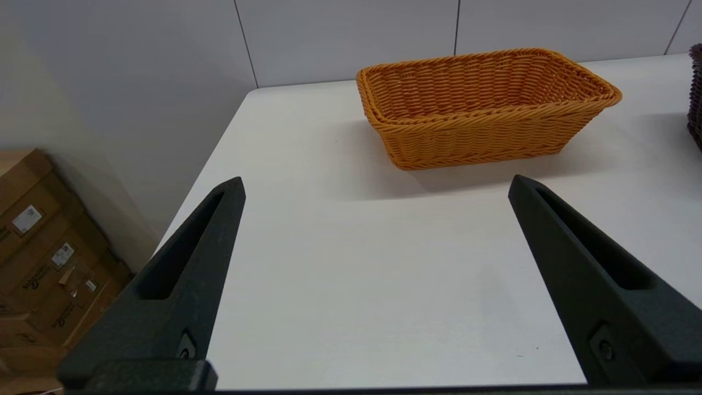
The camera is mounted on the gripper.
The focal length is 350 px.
the surface at 395,34 distance from viewpoint: 64.3 centimeters.
nearer to lens (the surface at 430,66 / the surface at 468,119): The surface at 468,119.
sensor-to-surface at 89,204 distance: 94.0 centimeters.
closer to viewer the surface at 423,80 vs the surface at 284,308: The surface at 284,308.
sensor-to-surface at 335,73 distance: 69.3 centimeters.
